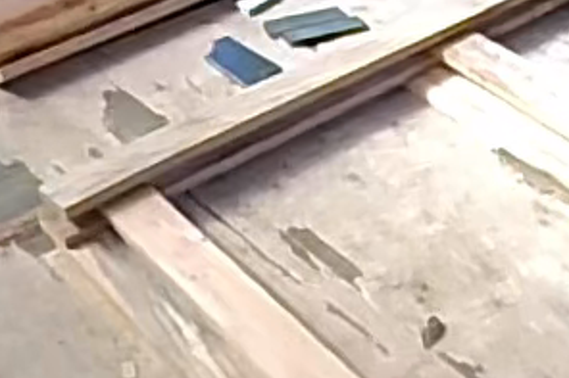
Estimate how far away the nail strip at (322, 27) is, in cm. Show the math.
Opposite edges: (270, 37), (361, 18)
True size: about 12.4 cm
Size in pixels = sqrt((361 - 270)^2 + (37 - 18)^2) = 93 px
Focal length: about 1120 px
Distance = focal length * true size / size in pixels = 1120 * 12.4 / 93 = 149.3 cm
